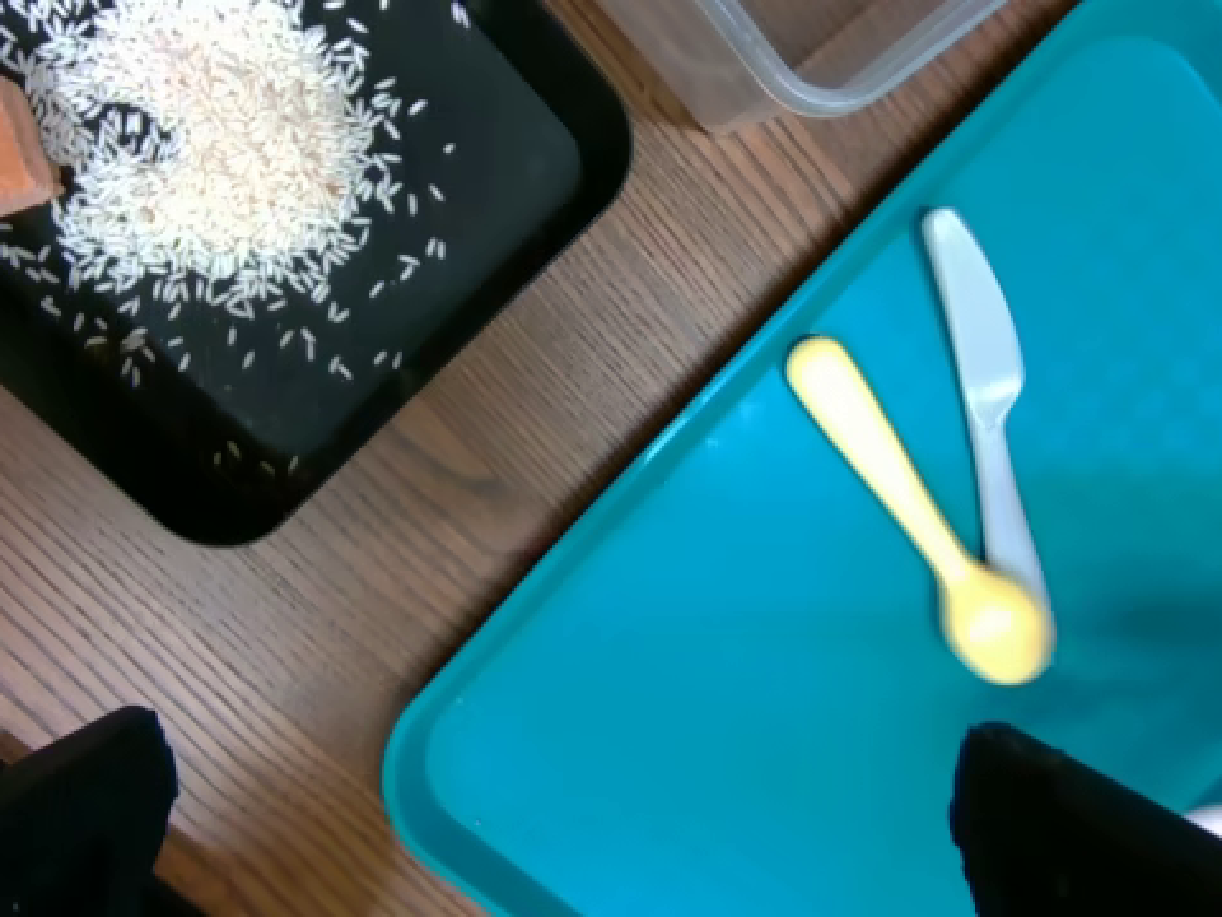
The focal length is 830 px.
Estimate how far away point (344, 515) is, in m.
0.294
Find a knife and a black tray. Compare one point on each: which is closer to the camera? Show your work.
Knife: pixel (989, 365), depth ≈ 29.9 cm
Black tray: pixel (525, 110), depth ≈ 27.1 cm
Comparison: 27.1 < 29.9
Answer: black tray
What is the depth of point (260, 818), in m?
0.314
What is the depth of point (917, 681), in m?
0.327
